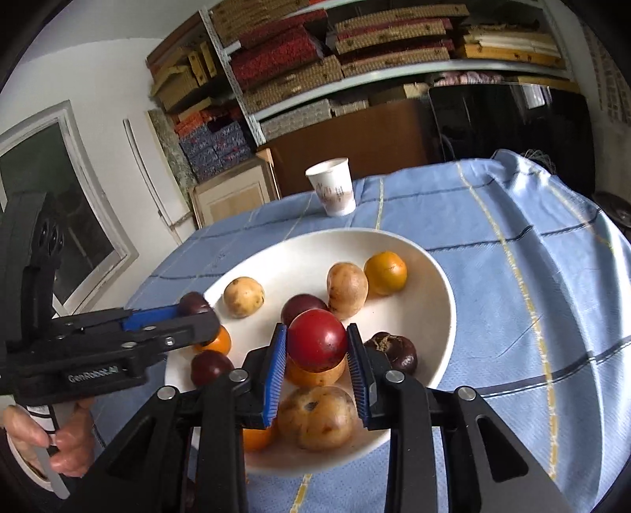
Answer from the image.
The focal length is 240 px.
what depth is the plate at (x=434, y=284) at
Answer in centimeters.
17.1 cm

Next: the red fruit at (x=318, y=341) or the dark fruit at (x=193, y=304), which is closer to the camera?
the red fruit

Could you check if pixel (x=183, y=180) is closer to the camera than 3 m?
yes

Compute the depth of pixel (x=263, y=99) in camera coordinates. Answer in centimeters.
102.9 cm

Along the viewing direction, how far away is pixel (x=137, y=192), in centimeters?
113.1 cm

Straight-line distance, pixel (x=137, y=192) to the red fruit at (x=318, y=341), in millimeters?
1578 mm

